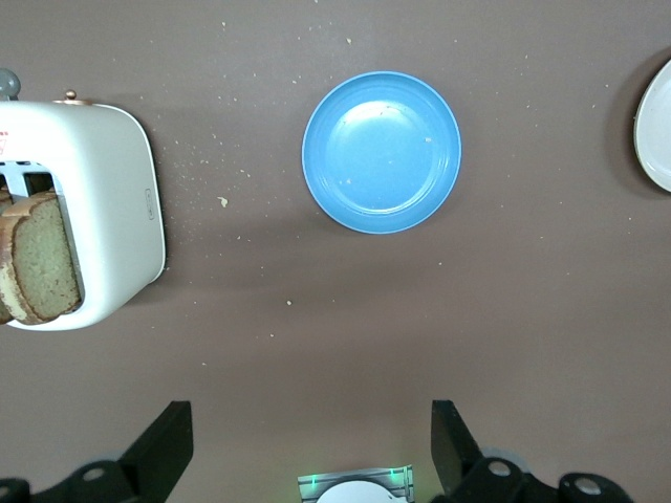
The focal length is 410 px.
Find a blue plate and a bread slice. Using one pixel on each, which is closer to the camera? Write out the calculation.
Blue plate: at (381, 141), depth ≈ 51.8 cm
Bread slice: at (38, 282), depth ≈ 34.5 cm
Depths: 34.5 < 51.8
Closer to the camera: bread slice
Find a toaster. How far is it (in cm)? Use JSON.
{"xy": [85, 149], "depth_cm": 36.7}
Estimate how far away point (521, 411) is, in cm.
66.0
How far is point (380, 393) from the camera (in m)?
0.639
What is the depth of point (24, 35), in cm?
46.9
